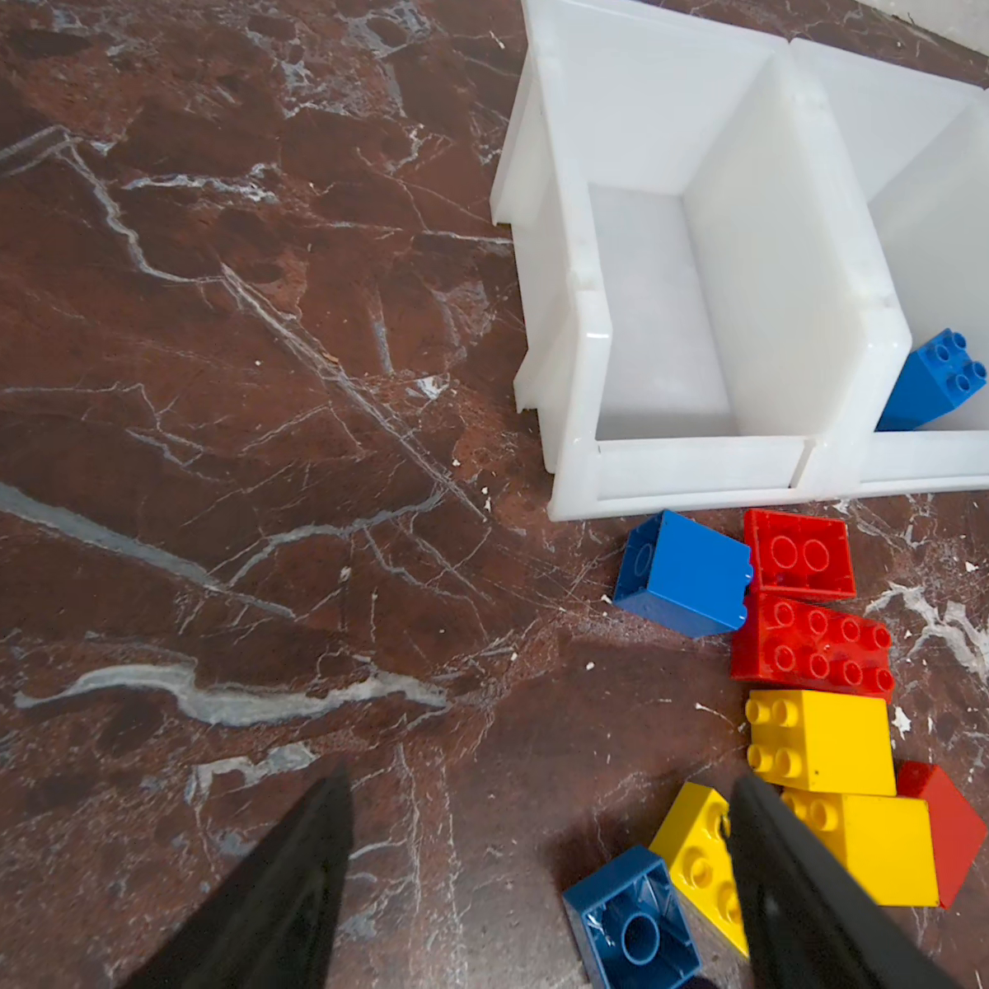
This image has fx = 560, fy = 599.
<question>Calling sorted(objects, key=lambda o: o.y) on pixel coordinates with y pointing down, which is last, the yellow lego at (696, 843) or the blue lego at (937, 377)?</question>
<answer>The yellow lego</answer>
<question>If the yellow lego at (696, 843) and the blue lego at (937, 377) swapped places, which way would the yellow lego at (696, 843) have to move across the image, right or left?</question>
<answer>Right</answer>
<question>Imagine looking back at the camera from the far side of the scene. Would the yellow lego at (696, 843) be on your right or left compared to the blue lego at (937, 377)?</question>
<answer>Right</answer>
